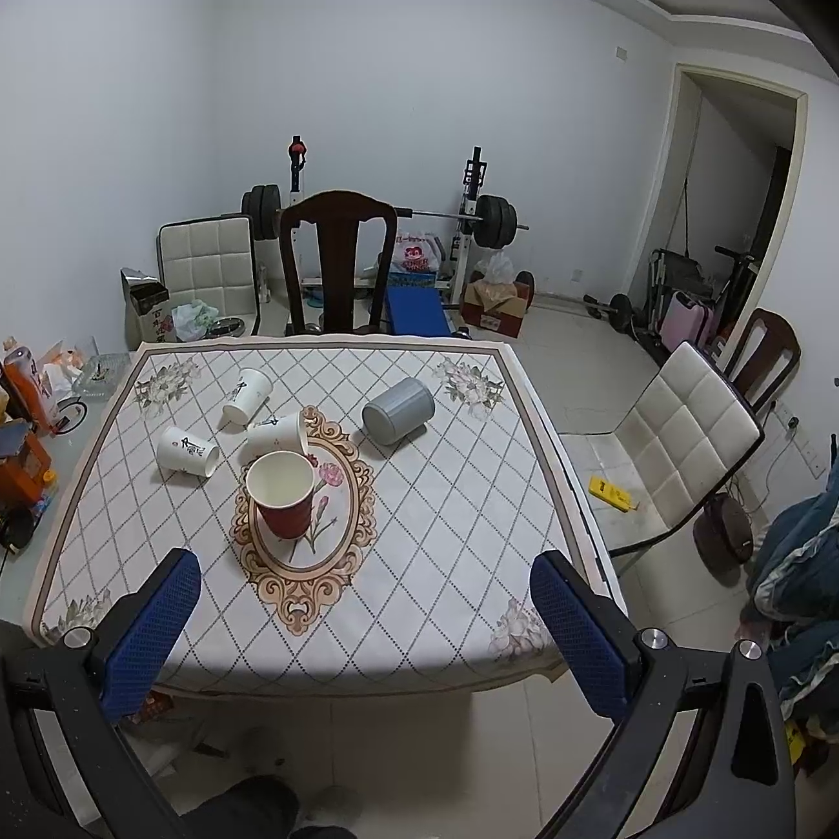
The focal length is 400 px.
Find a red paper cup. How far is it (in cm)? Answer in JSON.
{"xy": [279, 482], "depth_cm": 48.8}
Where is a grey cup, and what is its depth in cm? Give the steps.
Pixel: (404, 406)
Edge pixels: (367, 432), (429, 390)
Apparent span = sqrt((429 - 367)^2 + (432 - 390)^2) = 75 px
Physical span: about 12.5 cm
Distance = focal length * physical span / apparent span = 400 * 12.5 / 75 = 66.7 cm
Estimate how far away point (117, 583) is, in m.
0.469
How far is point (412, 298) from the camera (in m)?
2.002
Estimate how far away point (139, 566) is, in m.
0.492
